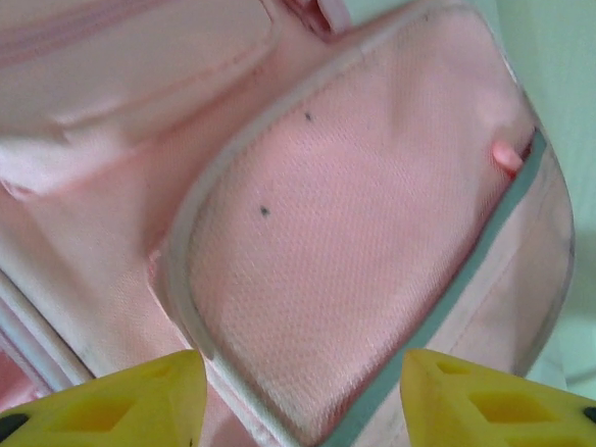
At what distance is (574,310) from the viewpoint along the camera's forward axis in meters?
0.593

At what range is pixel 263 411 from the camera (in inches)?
4.26

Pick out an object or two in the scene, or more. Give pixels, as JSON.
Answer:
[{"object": "student bag", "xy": [356, 232]}]

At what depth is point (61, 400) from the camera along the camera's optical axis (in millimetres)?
69

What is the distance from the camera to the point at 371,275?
0.138 metres

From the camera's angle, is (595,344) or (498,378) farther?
(595,344)

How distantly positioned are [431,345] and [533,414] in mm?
79

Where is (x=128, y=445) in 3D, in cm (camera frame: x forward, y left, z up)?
(5.7, 2.4, -3.2)

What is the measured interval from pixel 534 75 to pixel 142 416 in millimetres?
739

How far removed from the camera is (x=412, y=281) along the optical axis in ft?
0.479

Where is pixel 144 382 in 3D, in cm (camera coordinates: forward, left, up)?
(7.5, 2.9, -3.0)

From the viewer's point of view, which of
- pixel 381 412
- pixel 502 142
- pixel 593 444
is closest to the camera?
pixel 593 444

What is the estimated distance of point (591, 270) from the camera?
578 millimetres

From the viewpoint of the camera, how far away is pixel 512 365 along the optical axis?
0.172m

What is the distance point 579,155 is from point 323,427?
64.1 cm

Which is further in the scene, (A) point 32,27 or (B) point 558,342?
(B) point 558,342

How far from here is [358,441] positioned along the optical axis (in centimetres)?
12.2

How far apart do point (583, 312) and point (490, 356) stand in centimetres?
54.6
